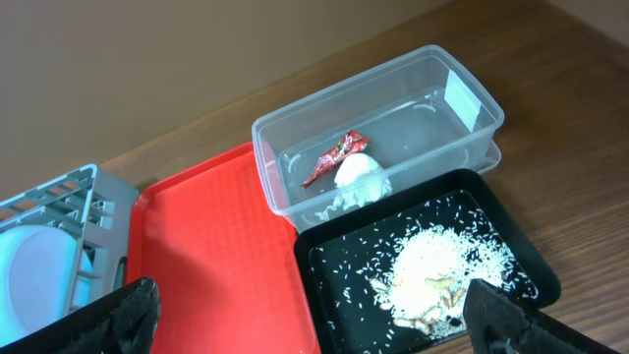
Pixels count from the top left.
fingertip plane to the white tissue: 14 in
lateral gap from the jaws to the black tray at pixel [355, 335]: right by 2 in
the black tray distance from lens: 15 in
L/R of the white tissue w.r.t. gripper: right
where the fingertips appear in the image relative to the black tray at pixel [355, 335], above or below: above
